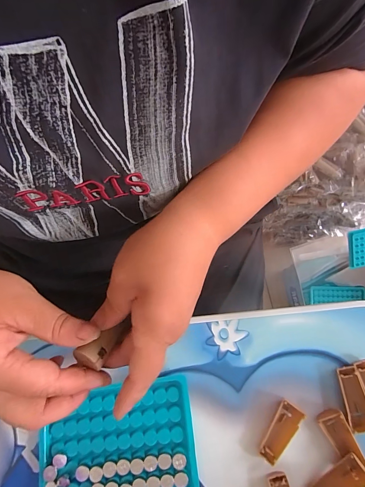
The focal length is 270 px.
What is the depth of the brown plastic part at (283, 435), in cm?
23.2
